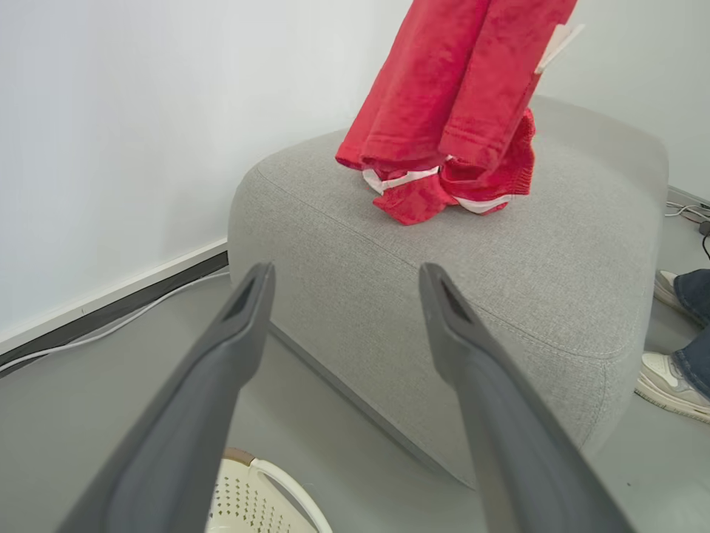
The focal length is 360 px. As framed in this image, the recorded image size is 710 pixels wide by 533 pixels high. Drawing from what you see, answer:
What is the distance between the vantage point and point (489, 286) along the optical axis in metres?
0.36

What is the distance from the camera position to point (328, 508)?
447mm

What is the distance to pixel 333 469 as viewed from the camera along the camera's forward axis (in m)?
0.48

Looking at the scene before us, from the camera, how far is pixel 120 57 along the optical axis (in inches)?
16.15

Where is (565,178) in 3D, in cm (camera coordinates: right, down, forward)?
(29.7, -12.5, 52.2)

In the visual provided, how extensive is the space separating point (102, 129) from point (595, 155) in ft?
2.52

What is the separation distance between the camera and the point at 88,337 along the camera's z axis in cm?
54.9

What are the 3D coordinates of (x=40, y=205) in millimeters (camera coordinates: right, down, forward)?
(-400, -77, 424)

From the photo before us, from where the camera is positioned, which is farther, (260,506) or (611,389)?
(260,506)

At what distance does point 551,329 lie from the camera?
332 millimetres

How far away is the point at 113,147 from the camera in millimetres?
461

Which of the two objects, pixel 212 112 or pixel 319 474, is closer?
pixel 319 474

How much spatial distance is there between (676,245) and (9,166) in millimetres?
1599

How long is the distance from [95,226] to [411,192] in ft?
1.48

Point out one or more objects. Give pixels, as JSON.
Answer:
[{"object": "jersey", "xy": [452, 97]}]

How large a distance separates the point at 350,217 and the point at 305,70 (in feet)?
1.29

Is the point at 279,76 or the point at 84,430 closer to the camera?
the point at 84,430

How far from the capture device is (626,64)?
1242 mm
